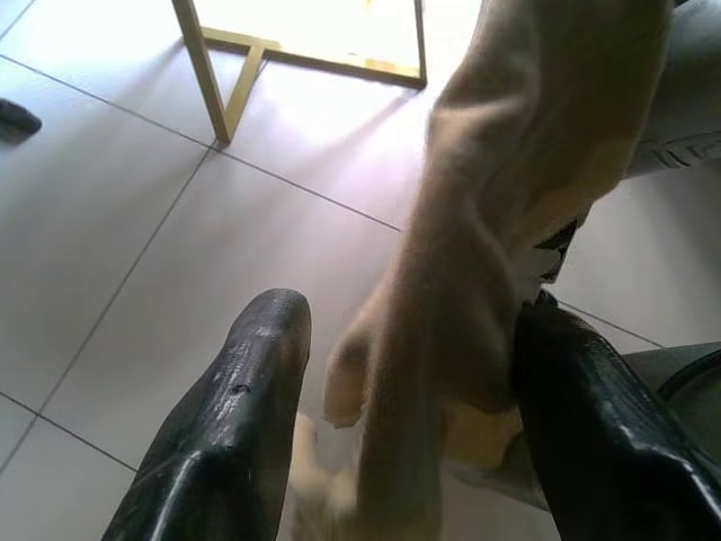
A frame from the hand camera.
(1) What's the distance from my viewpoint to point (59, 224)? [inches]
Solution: about 33.1 inches
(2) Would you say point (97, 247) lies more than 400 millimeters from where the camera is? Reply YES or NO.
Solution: YES
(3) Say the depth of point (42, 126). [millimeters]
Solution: about 885 millimeters
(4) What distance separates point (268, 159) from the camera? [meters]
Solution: about 0.855 meters
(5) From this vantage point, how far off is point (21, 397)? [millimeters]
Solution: about 745 millimeters
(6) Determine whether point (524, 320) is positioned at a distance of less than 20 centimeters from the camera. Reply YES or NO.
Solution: YES
